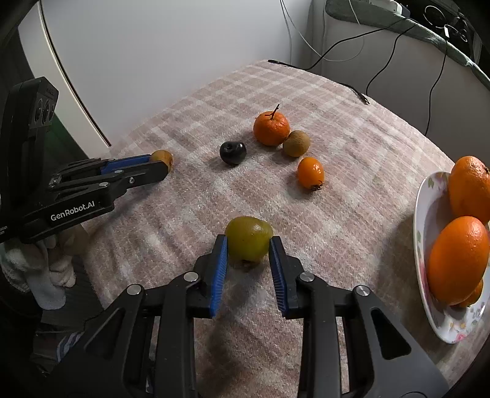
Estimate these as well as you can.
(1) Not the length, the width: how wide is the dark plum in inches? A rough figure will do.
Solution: 1
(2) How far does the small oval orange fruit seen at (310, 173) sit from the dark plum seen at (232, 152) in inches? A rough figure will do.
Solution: 3
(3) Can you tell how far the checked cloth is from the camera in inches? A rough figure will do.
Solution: 8
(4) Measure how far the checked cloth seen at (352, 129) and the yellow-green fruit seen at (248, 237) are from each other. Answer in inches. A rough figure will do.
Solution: 8
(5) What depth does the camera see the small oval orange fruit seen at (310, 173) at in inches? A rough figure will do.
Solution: 6
